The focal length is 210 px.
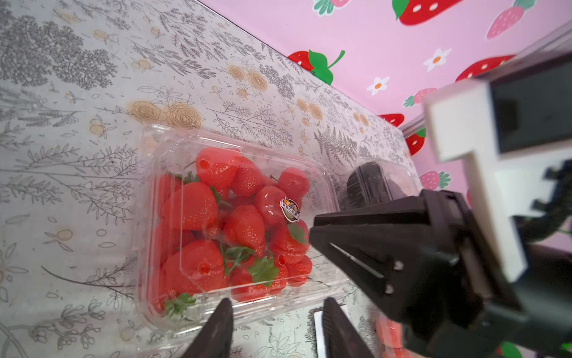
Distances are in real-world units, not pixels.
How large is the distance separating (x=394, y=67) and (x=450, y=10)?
0.14 meters

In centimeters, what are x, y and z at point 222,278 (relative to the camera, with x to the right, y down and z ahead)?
(-4.9, 7.2, 15.5)

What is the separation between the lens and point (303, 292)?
259mm

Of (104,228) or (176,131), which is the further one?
(176,131)

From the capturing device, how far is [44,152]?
0.17 meters

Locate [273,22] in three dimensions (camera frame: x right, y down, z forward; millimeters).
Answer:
(-25, -291, 423)

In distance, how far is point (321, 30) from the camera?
0.46 meters

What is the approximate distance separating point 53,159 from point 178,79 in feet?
0.52

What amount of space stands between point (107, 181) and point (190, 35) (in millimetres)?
244

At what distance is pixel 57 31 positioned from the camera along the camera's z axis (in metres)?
0.21

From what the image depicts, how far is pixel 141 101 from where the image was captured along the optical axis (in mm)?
234

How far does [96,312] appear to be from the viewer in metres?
0.15

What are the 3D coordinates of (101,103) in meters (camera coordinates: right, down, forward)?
(-0.189, -0.072, 0.209)

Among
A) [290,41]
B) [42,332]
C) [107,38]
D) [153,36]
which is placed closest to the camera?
[42,332]

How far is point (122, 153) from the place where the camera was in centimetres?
20.3

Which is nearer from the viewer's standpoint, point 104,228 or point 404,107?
point 104,228

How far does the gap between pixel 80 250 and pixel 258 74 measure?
0.34 meters

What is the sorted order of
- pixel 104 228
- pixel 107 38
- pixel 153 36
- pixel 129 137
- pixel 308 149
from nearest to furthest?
pixel 104 228, pixel 129 137, pixel 107 38, pixel 153 36, pixel 308 149

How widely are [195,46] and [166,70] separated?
7.2 cm

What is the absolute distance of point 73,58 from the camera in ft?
0.69

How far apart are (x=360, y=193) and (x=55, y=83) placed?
396 millimetres

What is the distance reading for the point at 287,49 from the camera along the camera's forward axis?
47.8 centimetres
